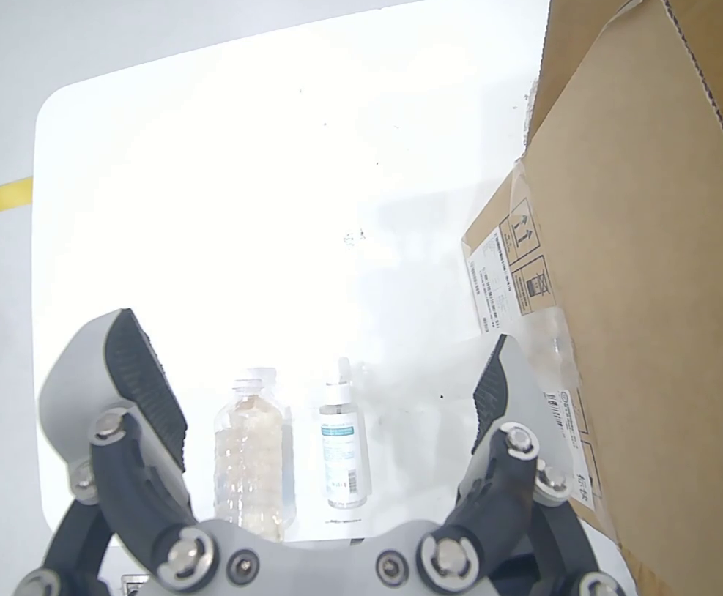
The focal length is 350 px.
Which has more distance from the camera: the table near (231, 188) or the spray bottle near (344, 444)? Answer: The table, by depth.
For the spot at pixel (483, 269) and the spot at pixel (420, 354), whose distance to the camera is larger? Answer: My answer is the spot at pixel (420, 354).
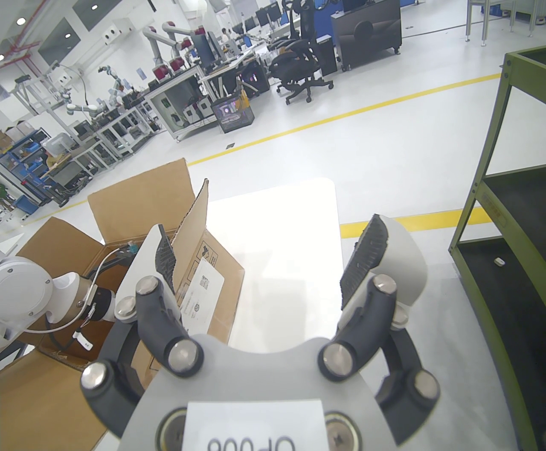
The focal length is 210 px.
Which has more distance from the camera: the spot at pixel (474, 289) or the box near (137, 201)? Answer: The spot at pixel (474, 289), by depth.
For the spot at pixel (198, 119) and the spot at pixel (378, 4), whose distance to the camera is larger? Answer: My answer is the spot at pixel (198, 119).
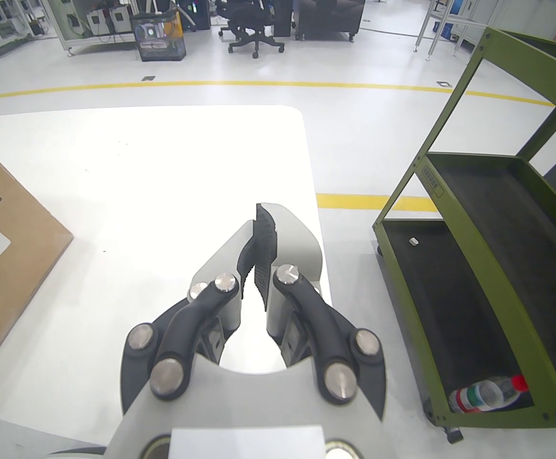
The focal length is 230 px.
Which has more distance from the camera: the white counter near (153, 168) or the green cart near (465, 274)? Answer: The green cart, by depth.
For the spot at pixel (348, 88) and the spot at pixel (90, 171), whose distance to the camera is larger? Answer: My answer is the spot at pixel (348, 88).
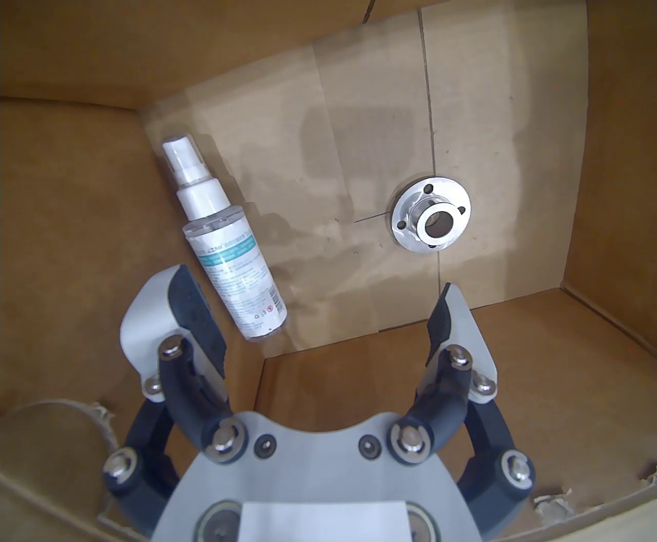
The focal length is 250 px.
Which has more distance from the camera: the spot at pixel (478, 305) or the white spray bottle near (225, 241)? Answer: The spot at pixel (478, 305), by depth.
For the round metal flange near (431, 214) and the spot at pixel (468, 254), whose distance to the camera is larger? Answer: My answer is the spot at pixel (468, 254).
